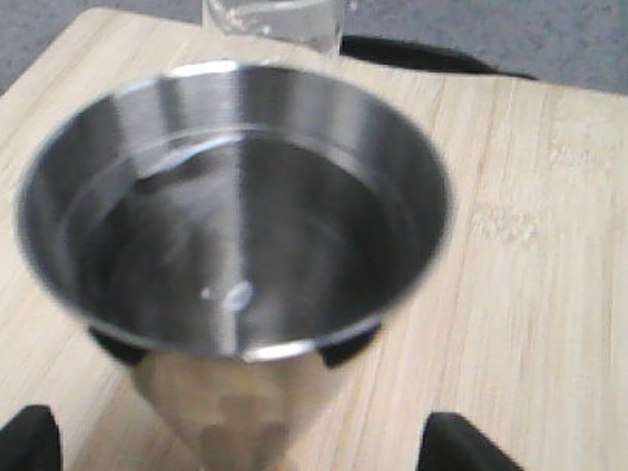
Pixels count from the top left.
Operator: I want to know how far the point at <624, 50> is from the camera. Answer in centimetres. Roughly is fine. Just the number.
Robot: 36
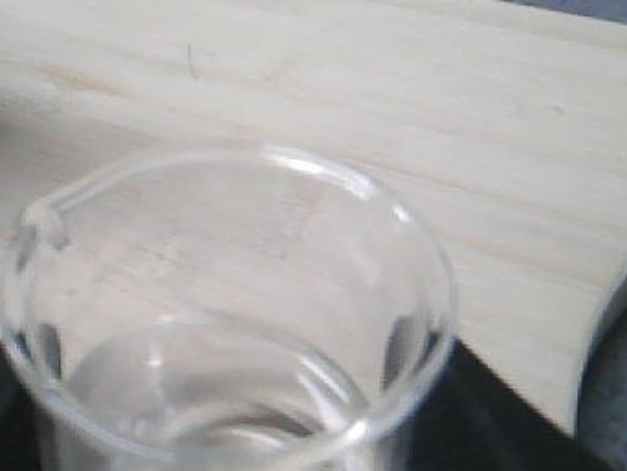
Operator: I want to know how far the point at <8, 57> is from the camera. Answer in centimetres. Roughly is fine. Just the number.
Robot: 25
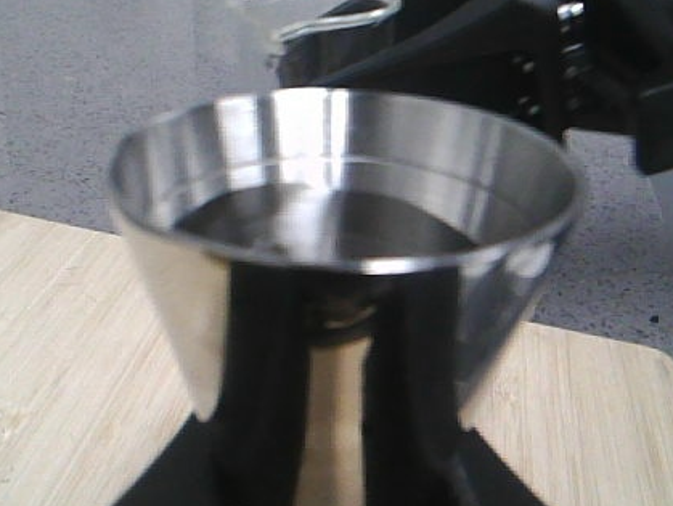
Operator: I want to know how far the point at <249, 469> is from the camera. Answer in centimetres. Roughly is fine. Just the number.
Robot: 8
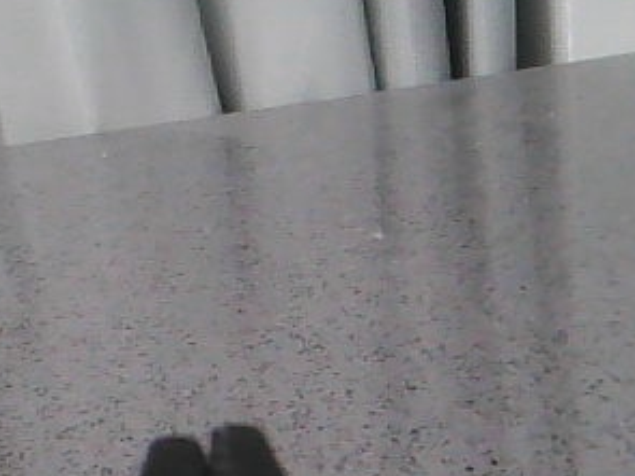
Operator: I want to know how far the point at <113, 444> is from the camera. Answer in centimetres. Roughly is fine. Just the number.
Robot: 34
